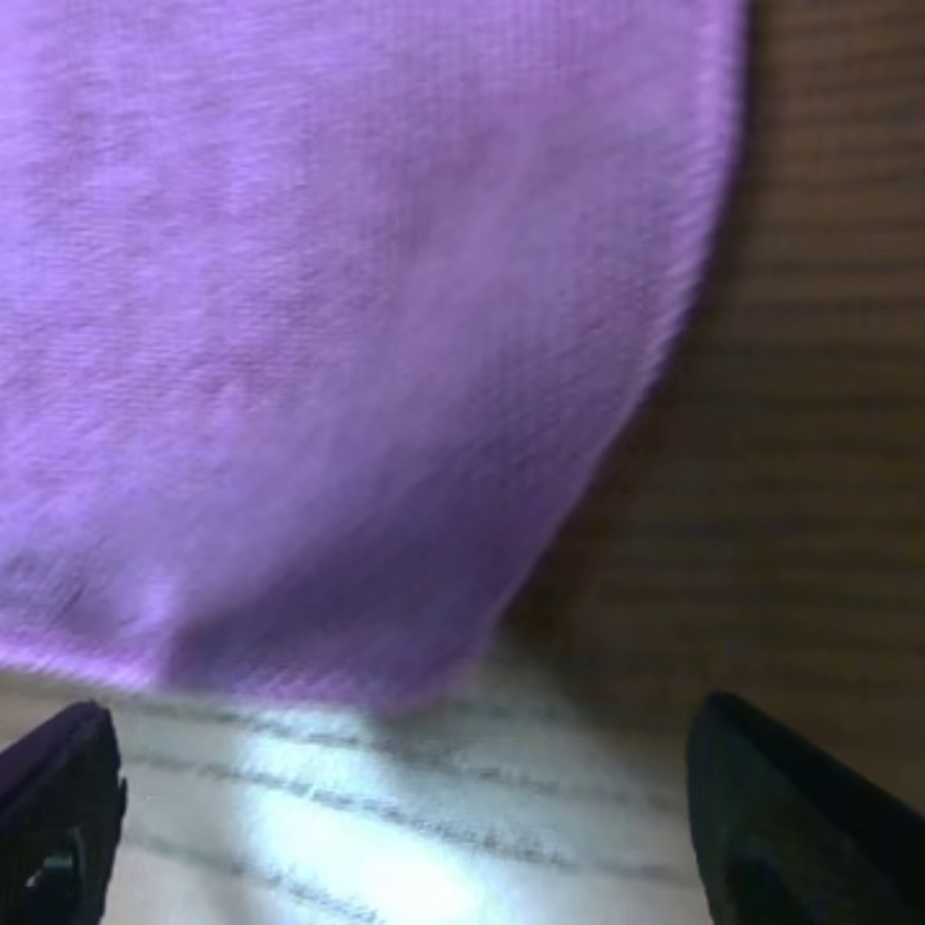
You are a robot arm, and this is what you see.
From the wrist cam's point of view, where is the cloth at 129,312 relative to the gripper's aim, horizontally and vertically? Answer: 40 mm to the left, 39 mm up
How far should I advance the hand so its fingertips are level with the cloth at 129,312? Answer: 53 mm
